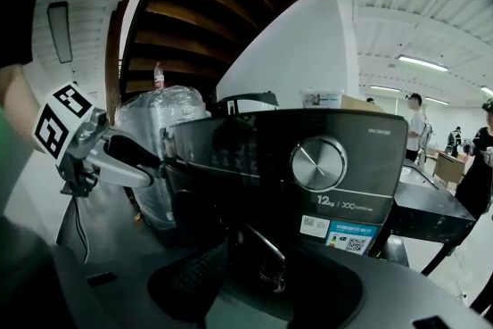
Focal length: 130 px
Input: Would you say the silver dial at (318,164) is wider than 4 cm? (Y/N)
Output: Y
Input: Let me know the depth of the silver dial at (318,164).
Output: about 5.6 in
